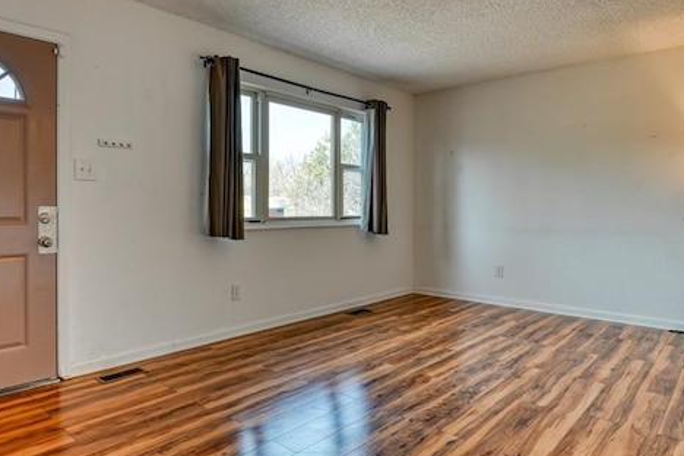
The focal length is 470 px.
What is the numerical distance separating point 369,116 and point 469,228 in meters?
1.87

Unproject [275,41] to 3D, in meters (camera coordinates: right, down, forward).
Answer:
(-0.61, -1.70, 4.15)

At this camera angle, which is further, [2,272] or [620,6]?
[620,6]

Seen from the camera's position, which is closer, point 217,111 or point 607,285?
point 217,111

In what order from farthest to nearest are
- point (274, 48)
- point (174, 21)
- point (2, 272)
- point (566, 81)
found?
point (566, 81)
point (274, 48)
point (174, 21)
point (2, 272)

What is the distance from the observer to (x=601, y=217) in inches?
196

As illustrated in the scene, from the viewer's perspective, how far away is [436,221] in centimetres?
616

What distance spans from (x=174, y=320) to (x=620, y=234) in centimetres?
432

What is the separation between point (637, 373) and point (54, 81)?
14.4 ft

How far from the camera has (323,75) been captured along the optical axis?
192 inches

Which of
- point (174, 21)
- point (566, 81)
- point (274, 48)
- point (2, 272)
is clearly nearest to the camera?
point (2, 272)

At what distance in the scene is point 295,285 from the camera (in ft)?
15.4

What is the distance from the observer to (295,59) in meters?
4.54

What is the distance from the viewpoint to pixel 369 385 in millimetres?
3077

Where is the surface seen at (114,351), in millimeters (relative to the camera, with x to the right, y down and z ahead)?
(-1626, 877, 3259)

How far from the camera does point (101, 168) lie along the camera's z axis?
3.13 metres

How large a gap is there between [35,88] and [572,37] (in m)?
4.27

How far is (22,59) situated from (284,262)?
2.70 m

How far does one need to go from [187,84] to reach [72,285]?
69.1 inches

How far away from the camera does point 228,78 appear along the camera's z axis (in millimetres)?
3697

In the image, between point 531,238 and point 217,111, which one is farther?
point 531,238

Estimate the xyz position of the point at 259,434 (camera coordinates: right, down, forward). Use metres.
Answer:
(-0.42, 1.03, 2.37)

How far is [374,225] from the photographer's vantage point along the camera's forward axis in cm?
537
